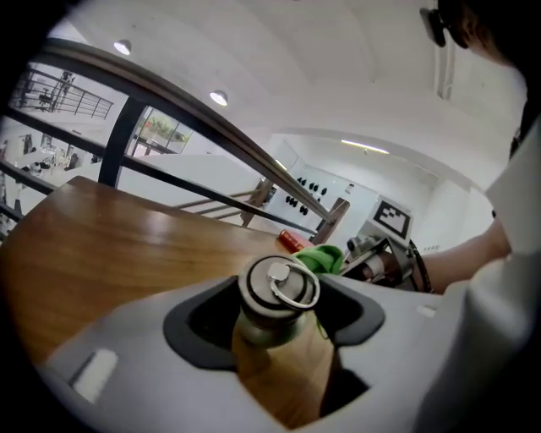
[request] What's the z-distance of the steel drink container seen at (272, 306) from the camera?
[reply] The steel drink container seen at (272, 306) lies at roughly 0.08m from the camera.
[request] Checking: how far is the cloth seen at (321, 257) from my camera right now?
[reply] The image puts the cloth seen at (321, 257) at a depth of 0.12m.
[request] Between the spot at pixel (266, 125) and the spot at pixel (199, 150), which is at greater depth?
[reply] Of the two, the spot at pixel (266, 125) and the spot at pixel (199, 150), the farther is the spot at pixel (199, 150).
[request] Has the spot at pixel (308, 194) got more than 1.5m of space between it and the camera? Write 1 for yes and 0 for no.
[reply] 0
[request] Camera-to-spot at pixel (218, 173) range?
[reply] The depth of the spot at pixel (218, 173) is 1.75m.
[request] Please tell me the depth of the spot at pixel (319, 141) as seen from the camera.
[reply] The camera is separated from the spot at pixel (319, 141) by 3.43m.
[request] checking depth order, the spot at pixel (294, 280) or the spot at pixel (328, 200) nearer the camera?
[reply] Checking the spot at pixel (294, 280) against the spot at pixel (328, 200), the one with less depth is the spot at pixel (294, 280).
